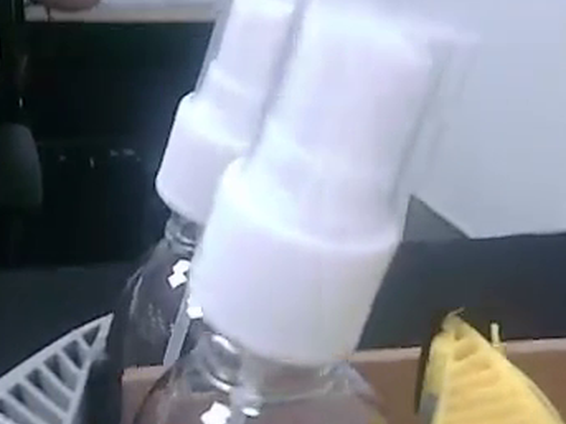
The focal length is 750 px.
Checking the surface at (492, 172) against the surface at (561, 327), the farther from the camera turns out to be the surface at (492, 172).
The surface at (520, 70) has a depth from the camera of 1.112m.
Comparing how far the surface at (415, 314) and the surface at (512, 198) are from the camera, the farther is the surface at (512, 198).
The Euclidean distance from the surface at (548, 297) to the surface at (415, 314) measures 0.071m.
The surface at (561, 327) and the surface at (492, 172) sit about 0.862m from each other.
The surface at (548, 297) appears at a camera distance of 0.378m.
